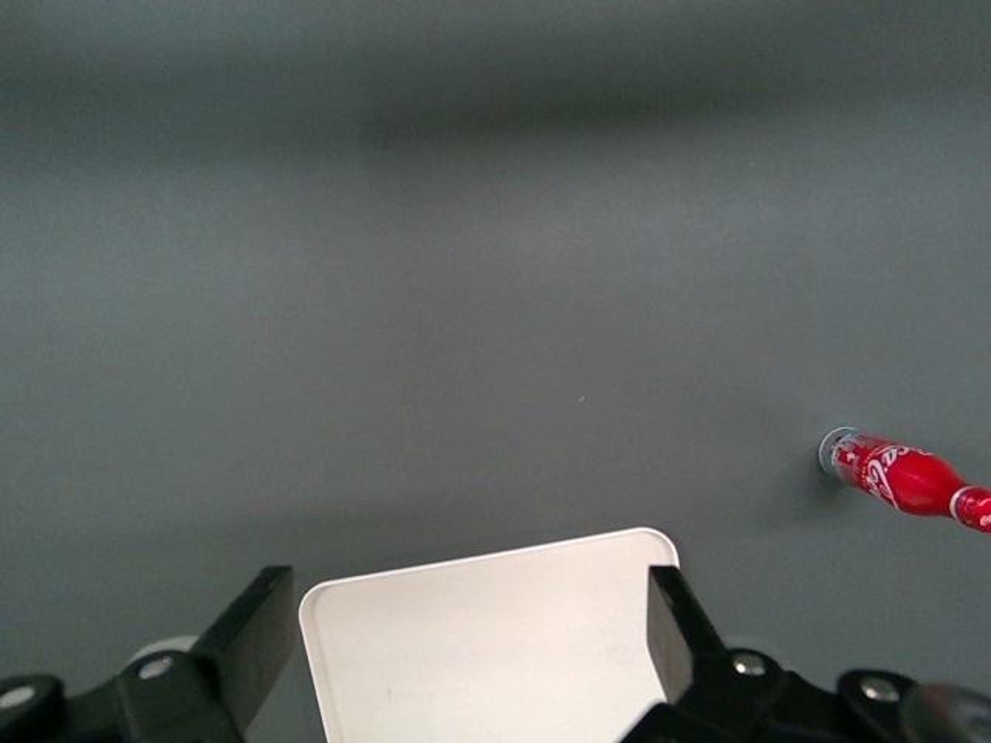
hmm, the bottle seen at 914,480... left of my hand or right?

Right!

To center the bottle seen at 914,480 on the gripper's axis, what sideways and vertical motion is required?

It's 32.1 cm right and 6.7 cm down in the gripper's frame.

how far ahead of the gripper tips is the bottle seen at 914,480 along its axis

29.0 cm or so.

